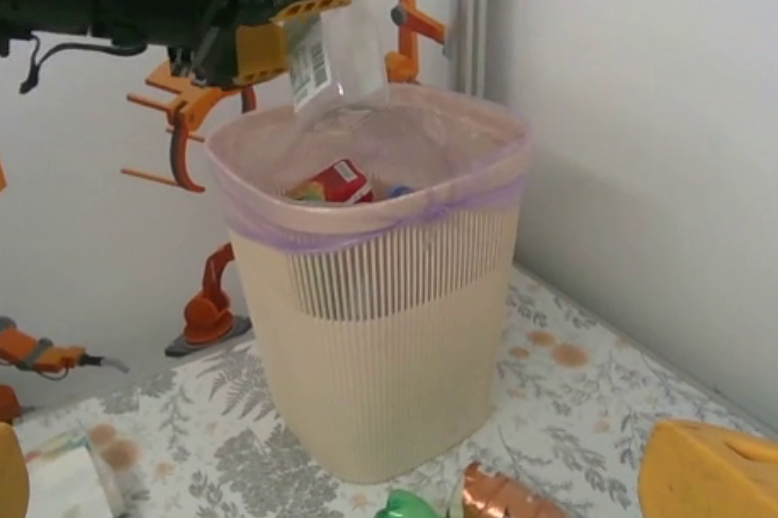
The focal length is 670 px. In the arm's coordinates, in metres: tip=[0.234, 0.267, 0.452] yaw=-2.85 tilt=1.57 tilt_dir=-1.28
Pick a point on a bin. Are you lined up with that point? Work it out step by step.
Bin: pixel (379, 316)
Where the gripper would land if lowered vertically: below the picture
Offset right in the picture ≈ 0.025 m
Offset up in the picture ≈ 0.356 m
Picture right, in the arm's axes = (cos(yaw), sin(yaw)) = (cos(-2.85), sin(-2.85)) = (-0.958, -0.287)
Picture up, in the arm's axes = (-sin(yaw), cos(yaw)) = (0.287, -0.958)
Move = offset right × picture right + offset up × picture up = 0.025 × (-0.958, -0.287) + 0.356 × (0.287, -0.958) = (0.078, -0.348) m
Goal = tip + move = (0.234, 0.267) + (0.078, -0.348) = (0.312, -0.081) m
Length of the move = √(0.078² + (-0.348)²) = 0.357 m
Lined up (within 0.02 m)? 0.357 ≥ 0.02, so no
